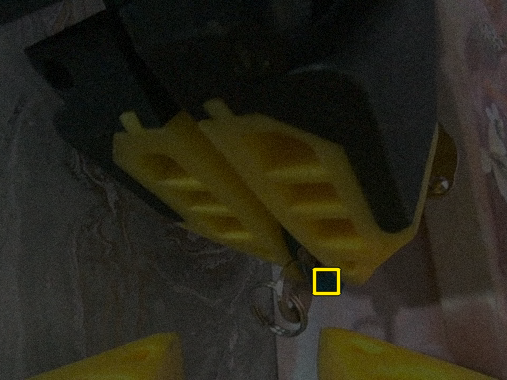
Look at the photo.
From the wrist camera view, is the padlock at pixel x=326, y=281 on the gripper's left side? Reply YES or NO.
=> NO
